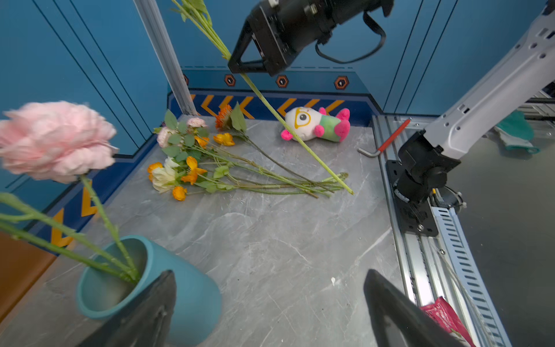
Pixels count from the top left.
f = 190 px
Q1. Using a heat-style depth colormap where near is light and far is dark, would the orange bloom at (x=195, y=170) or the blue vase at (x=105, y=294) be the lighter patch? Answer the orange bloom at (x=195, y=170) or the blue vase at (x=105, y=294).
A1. The blue vase

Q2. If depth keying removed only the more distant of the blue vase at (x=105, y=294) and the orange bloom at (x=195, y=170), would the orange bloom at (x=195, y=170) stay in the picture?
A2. No

